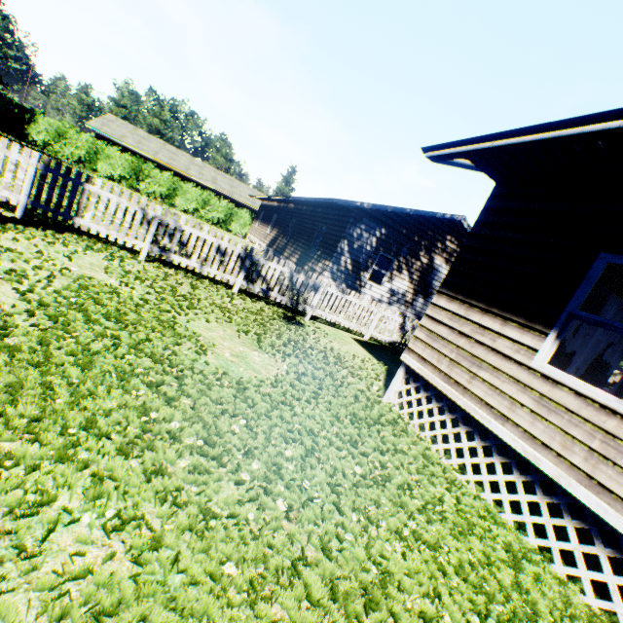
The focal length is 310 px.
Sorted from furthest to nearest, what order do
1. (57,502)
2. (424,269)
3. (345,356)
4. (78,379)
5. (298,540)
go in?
(424,269), (345,356), (78,379), (298,540), (57,502)

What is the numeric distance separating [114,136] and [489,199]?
113 feet

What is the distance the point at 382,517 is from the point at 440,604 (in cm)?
73

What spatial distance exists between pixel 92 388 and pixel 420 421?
476cm

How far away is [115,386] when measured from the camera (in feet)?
9.84

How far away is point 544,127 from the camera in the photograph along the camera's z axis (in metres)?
3.53

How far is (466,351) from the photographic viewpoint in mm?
4926

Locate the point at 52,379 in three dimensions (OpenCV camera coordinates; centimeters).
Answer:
(-223, 58, 268)

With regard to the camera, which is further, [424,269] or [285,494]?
[424,269]

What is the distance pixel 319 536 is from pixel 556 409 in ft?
10.4

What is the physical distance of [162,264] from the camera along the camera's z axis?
8.20 meters

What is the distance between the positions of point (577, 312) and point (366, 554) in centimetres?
366

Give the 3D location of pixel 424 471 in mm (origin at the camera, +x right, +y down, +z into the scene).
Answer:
(1536, 2169, 4219)

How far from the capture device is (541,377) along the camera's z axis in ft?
12.9

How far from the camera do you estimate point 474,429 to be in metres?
4.53

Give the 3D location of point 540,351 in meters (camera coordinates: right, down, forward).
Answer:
(2.96, 0.52, 4.02)

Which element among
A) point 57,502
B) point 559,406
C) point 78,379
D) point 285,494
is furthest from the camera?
point 559,406

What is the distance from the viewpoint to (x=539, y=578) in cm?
307

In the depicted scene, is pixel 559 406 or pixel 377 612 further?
pixel 559 406

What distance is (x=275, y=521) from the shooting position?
2.43m

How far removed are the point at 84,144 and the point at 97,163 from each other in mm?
1548

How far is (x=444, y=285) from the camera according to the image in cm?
572
